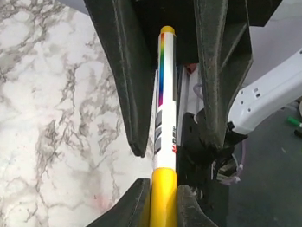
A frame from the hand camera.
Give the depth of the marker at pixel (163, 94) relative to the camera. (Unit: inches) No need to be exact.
about 7 in
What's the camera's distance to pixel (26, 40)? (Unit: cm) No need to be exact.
about 68 cm
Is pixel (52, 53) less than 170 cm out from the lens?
yes
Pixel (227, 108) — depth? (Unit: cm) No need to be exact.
about 18 cm
